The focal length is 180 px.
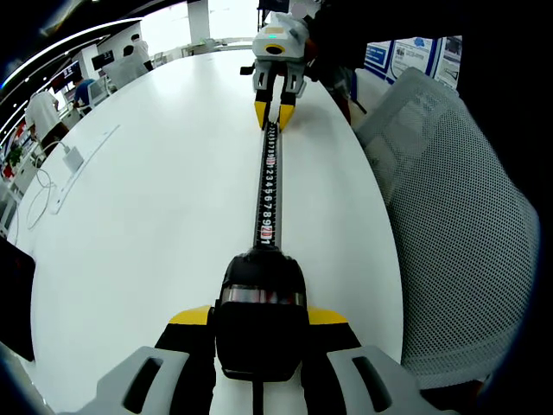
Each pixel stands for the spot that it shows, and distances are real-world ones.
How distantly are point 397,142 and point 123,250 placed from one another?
1.408ft

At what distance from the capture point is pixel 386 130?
0.843 ft

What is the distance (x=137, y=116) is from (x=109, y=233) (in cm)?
37.1

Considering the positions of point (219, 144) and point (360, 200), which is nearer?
point (360, 200)

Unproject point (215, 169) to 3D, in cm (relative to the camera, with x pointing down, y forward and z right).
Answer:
(-6.7, 23.2, -6.6)

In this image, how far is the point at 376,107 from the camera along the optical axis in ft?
0.843

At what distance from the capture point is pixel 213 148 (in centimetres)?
25.6

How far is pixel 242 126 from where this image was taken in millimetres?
289

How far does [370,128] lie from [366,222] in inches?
8.64

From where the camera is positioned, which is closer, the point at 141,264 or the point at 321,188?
the point at 141,264

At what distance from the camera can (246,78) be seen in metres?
0.472

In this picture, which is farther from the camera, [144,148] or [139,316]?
[144,148]

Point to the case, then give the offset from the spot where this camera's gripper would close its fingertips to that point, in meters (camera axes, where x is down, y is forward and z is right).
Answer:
[260,306], offset (-0.024, -0.047, -0.006)

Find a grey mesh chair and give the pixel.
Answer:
[449,225]

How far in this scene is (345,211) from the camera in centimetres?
20.5

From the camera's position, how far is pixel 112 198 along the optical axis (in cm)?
20.4

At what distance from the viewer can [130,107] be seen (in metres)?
0.402

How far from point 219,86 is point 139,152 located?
32.6 cm

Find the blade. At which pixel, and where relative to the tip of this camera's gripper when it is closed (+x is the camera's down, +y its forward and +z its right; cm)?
[269, 194], offset (-8.6, 9.1, 0.0)

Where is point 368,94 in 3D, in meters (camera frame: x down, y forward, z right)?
(-1.656, 1.735, 1.366)
